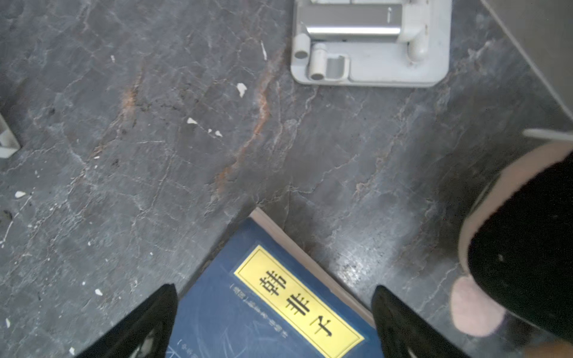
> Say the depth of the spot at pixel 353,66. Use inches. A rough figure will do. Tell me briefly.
Approximately 6 inches.
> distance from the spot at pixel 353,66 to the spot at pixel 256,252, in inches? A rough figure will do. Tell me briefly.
Just about 5 inches.
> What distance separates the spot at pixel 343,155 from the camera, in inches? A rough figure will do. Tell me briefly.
Estimated at 6 inches.
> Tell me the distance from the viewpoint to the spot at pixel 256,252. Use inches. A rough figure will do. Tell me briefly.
5 inches, roughly.
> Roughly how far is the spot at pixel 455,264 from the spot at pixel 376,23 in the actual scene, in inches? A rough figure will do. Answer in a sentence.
It's about 7 inches.
